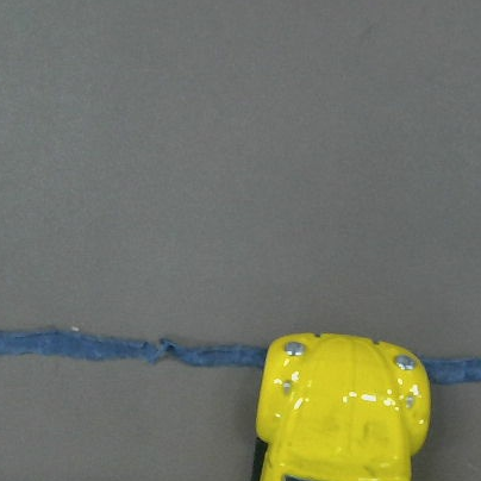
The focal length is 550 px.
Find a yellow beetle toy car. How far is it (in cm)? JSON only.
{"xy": [343, 406], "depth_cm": 14.6}
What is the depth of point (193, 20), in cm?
18.5
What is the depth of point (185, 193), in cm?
18.0
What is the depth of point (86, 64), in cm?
18.3
